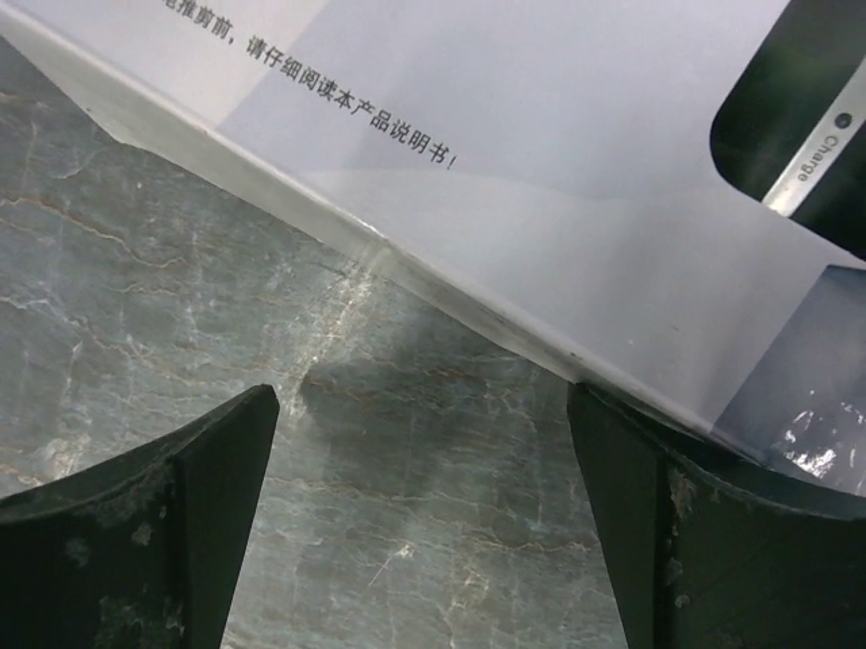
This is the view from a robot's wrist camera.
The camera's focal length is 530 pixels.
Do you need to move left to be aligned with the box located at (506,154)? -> no
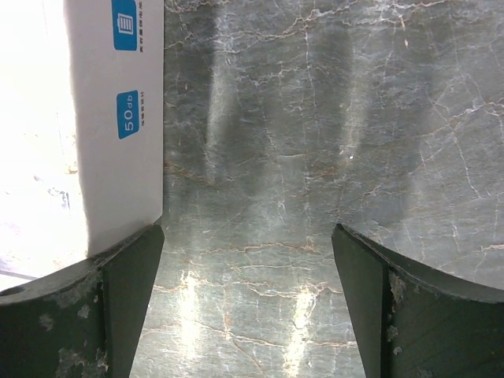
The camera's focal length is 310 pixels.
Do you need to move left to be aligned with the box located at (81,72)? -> yes
